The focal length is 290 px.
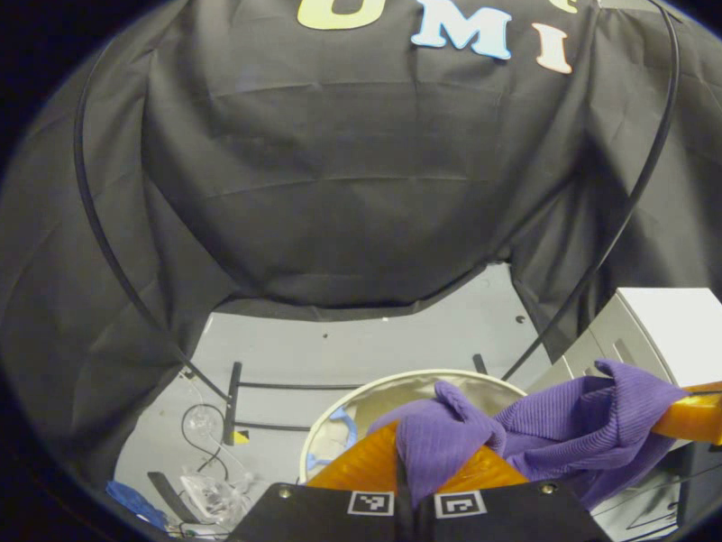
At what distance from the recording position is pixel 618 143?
61.3cm

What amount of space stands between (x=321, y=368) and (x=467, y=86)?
44.74 inches

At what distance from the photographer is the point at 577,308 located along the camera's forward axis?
91.2 centimetres

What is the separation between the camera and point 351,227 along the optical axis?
3.168 feet

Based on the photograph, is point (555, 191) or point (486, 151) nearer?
point (486, 151)

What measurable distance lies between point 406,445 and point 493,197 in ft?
3.472

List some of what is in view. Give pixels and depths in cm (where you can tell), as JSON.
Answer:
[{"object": "purple garment", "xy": [553, 418]}, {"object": "grey floor", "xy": [355, 345], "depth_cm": 91.0}]

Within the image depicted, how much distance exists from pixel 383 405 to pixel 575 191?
1187mm

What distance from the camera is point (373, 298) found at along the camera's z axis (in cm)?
110.5

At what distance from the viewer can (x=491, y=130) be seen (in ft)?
2.638

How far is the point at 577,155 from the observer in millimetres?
835

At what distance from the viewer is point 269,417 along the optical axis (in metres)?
0.737

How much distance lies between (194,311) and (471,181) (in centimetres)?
116.9

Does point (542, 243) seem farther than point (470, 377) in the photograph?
Yes

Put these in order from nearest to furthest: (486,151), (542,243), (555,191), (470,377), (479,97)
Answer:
1. (470,377)
2. (479,97)
3. (486,151)
4. (555,191)
5. (542,243)

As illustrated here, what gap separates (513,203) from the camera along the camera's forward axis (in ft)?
3.372

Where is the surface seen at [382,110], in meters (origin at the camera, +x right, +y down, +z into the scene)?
(0.044, -0.561, 0.760)

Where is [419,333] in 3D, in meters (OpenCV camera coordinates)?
(0.192, 0.237, 0.928)
